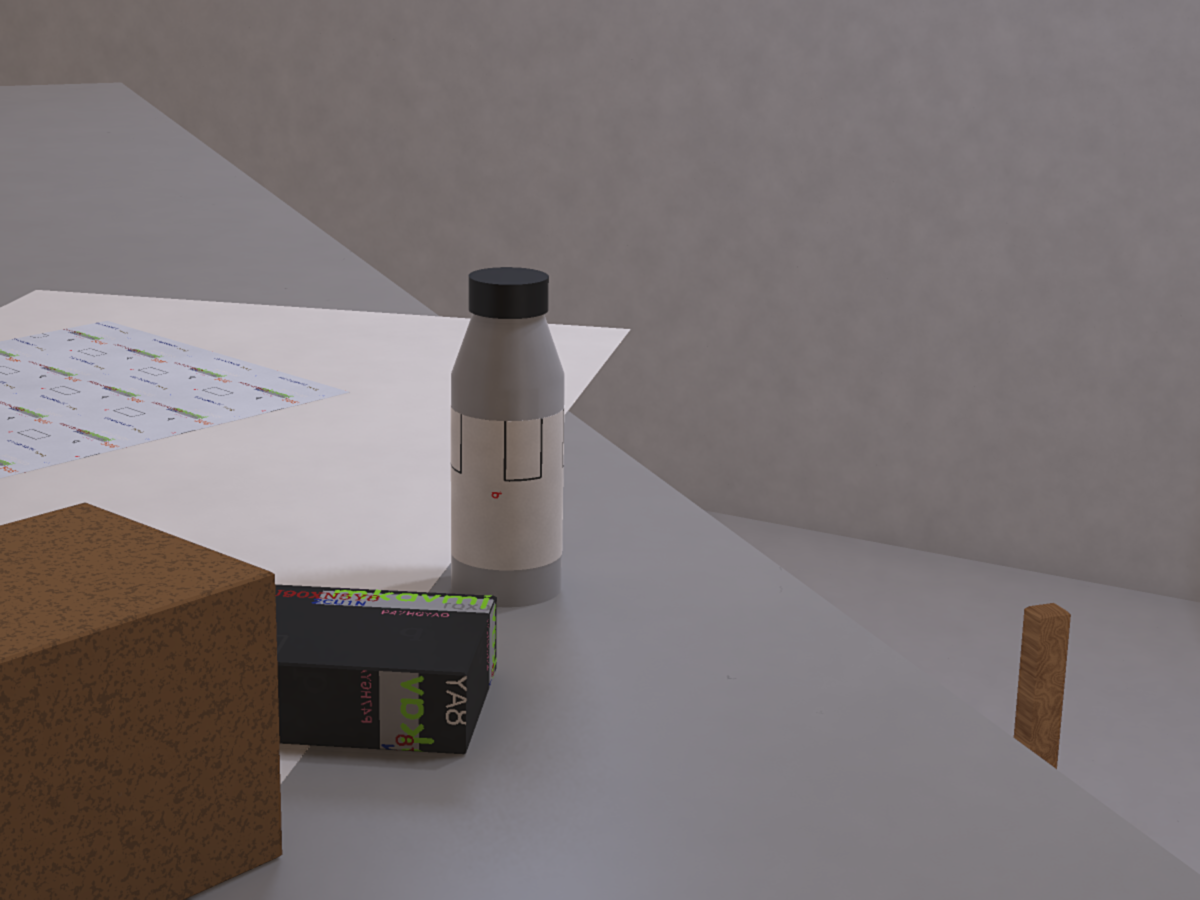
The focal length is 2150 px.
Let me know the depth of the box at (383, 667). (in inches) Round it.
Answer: Relative to the camera, the box at (383, 667) sits at a depth of 27 inches.
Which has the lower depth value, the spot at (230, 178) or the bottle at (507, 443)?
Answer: Of the spot at (230, 178) and the bottle at (507, 443), the camera is closer to the bottle at (507, 443).
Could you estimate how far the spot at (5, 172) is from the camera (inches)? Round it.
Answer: Along the camera's viewing axis, the spot at (5, 172) is 67 inches out.
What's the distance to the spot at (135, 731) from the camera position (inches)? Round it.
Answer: In this image, the depth of the spot at (135, 731) is roughly 23 inches.
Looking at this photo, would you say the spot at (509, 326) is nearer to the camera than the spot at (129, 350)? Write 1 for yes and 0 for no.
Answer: 1
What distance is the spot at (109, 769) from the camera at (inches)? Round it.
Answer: Measured from the camera, the spot at (109, 769) is 22 inches away.
